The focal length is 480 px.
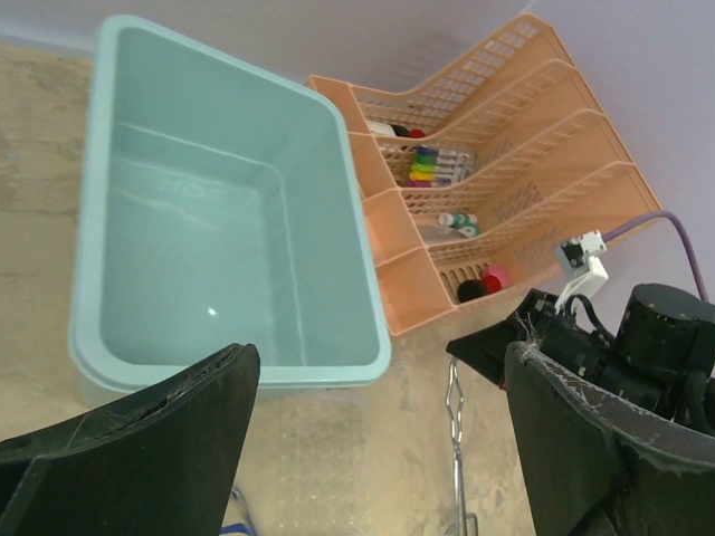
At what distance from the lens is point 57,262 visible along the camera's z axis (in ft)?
1.356

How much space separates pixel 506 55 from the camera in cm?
70.5

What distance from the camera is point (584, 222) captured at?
2.169 ft

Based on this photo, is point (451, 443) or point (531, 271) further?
point (531, 271)

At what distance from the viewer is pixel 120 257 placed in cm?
44.2

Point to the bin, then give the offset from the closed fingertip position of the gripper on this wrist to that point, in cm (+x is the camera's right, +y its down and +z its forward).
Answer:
(92, 222), offset (-15.9, -5.2, 14.3)

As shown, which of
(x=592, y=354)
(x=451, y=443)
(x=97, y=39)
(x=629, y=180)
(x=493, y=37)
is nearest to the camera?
(x=97, y=39)

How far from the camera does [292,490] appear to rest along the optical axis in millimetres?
433

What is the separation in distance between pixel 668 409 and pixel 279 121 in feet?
1.418

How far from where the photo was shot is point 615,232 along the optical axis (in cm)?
56.6

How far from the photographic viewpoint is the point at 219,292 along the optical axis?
48.1cm

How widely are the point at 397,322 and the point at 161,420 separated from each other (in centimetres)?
52.2

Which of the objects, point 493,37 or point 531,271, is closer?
point 493,37

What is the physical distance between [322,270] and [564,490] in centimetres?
37.0

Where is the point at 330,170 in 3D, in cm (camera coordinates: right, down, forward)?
(-2.5, -9.3, 46.6)

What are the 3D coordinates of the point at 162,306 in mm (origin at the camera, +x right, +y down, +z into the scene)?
(-171, 34, 444)

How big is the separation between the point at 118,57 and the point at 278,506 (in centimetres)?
38.9

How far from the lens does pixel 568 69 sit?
2.099 ft
